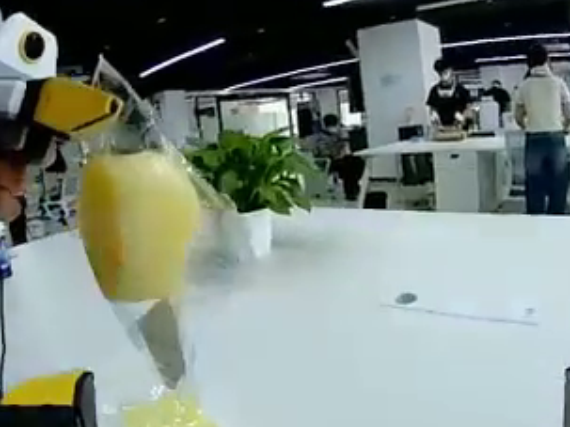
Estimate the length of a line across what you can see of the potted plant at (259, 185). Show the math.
True size: about 20.8 cm
Endpoints: (230, 199), (310, 163)
Size in pixels = sqrt((310 - 230)^2 + (199 - 163)^2) = 88 px
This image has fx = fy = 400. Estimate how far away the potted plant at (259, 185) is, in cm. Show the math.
Depth = focal length * true size / size in pixels = 400 * 20.8 / 88 = 94.5 cm
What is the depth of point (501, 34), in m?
5.711
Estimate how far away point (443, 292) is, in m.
0.666
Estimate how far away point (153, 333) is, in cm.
18.3
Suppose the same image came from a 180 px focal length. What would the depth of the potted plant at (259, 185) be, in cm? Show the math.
Depth = focal length * true size / size in pixels = 180 * 20.8 / 88 = 42.5 cm
